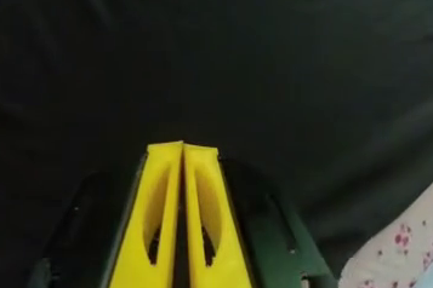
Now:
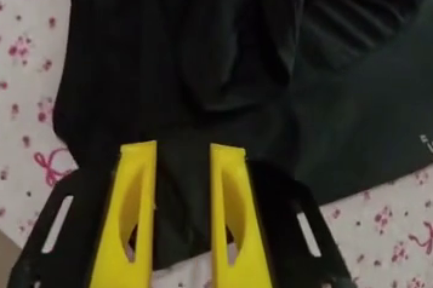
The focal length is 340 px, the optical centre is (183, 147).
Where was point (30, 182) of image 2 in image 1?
out of view
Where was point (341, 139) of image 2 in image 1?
out of view
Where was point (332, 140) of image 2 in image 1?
out of view
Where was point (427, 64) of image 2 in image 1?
out of view
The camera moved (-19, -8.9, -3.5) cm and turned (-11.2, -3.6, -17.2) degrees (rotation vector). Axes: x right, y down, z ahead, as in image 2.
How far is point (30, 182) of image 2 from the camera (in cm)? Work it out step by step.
In image 1: out of view, so can't triangulate
Estimated depth ≈ 20.2 cm
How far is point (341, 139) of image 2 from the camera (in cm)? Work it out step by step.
In image 1: out of view, so can't triangulate
Estimated depth ≈ 21.2 cm
